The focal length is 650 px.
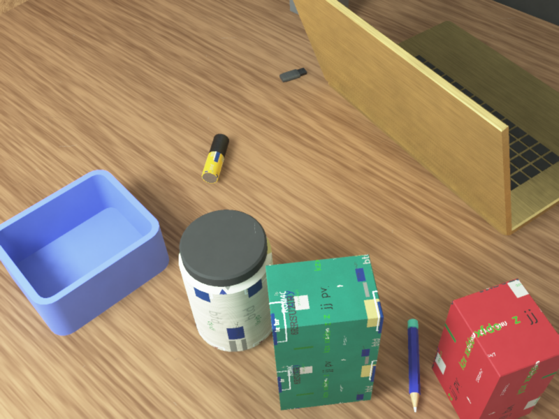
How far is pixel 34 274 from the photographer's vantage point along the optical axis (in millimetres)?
736

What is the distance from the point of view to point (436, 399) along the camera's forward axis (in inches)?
24.61

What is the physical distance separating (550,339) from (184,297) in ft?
1.235

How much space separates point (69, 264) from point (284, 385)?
12.22 inches

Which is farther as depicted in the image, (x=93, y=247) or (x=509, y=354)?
(x=93, y=247)

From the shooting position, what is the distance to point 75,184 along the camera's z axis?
29.22 inches

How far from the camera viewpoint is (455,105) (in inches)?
23.78

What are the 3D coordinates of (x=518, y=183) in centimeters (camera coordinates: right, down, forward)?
(28.9, -3.2, 78.1)

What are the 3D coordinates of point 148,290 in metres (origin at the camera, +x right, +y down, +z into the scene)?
(-0.146, 0.090, 0.720)

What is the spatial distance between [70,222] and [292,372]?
355 mm

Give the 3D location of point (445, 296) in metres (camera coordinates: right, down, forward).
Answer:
(0.180, 0.094, 0.698)

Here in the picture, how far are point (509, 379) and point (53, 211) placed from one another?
1.687 ft

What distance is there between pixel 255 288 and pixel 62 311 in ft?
0.701

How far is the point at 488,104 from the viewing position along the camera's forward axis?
87.3 centimetres

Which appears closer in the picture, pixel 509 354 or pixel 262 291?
pixel 509 354

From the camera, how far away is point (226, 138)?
84.6cm

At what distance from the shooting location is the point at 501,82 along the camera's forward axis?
35.49 inches

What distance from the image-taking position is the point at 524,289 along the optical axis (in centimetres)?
55.1

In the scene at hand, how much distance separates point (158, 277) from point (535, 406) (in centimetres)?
41.4

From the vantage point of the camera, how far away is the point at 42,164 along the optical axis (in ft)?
2.801

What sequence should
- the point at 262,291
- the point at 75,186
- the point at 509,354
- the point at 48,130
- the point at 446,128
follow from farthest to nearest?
the point at 48,130
the point at 75,186
the point at 446,128
the point at 262,291
the point at 509,354

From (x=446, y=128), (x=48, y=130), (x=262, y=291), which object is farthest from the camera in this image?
(x=48, y=130)
